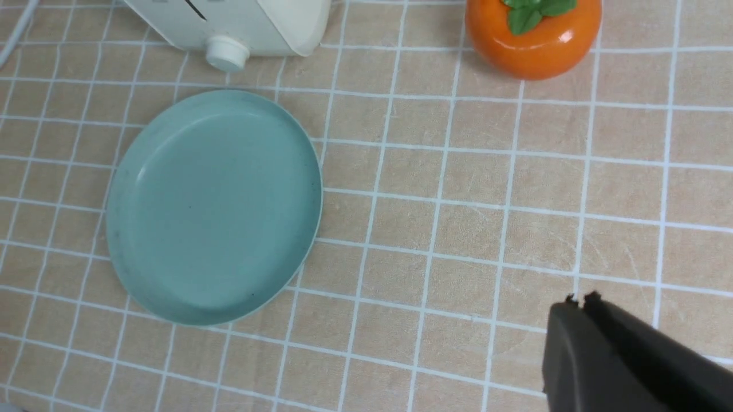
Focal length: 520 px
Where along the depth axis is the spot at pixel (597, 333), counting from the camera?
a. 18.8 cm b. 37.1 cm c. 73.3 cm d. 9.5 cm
d

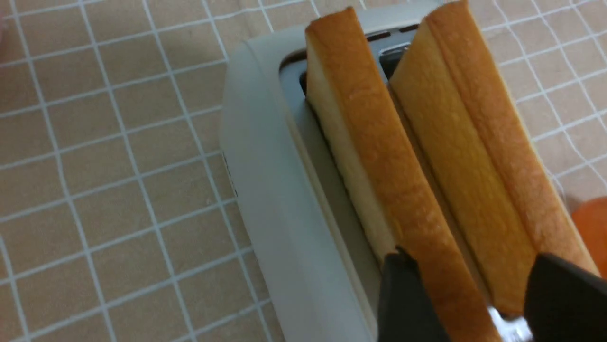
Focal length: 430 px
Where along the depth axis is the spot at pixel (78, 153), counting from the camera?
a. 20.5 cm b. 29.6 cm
b

